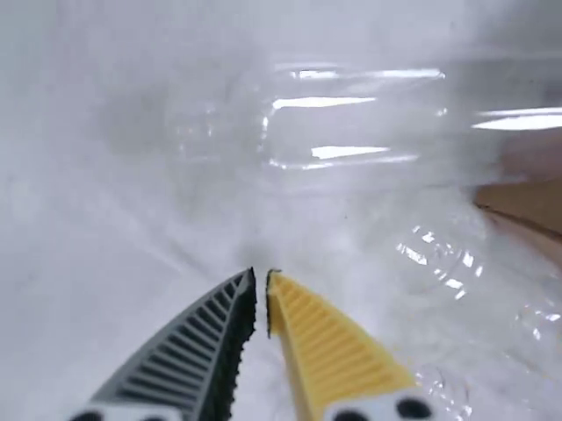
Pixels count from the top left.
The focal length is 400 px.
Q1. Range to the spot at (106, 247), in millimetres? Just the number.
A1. 138

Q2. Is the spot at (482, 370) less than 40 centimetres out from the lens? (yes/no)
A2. Yes.

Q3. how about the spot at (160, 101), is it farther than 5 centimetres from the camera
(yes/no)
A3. Yes.

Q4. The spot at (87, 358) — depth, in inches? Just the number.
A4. 5.8

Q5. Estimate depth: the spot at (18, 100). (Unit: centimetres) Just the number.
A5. 12.3

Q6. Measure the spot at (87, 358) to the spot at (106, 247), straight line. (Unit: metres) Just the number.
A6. 0.045

